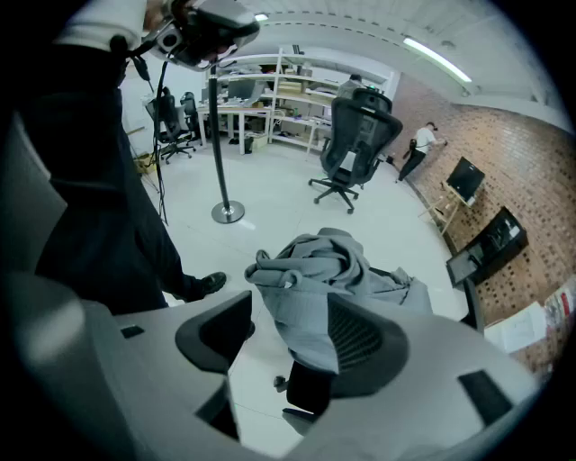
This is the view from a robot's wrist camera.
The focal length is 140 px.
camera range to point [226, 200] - 1.031 meters
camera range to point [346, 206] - 1.501 meters
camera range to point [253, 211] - 1.203 meters
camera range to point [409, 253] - 1.175 meters
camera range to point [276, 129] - 2.697 meters
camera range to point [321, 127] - 2.046 meters
